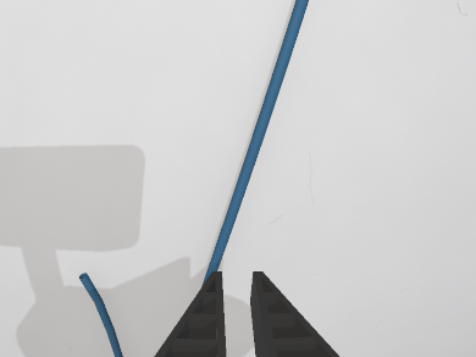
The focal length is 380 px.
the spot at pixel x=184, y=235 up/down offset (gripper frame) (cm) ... 0.2 up
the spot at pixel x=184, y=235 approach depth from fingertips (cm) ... 2.9
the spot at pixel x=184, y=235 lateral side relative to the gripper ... left
